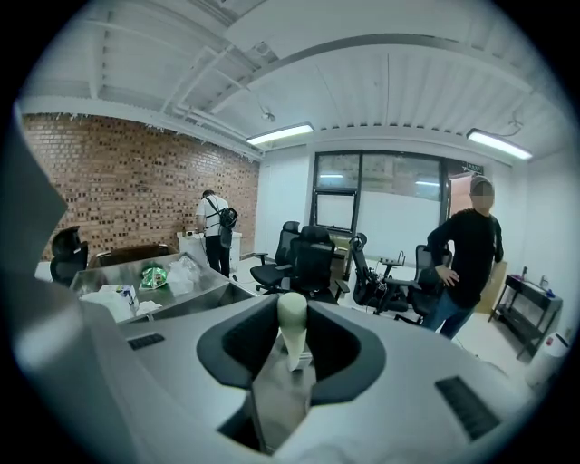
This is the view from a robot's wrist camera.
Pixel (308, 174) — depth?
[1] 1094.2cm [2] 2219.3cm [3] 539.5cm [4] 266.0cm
[4]

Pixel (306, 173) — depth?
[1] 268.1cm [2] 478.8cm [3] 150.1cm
[1]

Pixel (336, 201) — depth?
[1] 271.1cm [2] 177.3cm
[1]

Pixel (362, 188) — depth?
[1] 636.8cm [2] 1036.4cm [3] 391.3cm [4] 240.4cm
[4]

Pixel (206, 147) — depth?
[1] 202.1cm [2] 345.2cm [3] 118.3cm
[1]

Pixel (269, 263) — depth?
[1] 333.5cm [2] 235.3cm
[1]

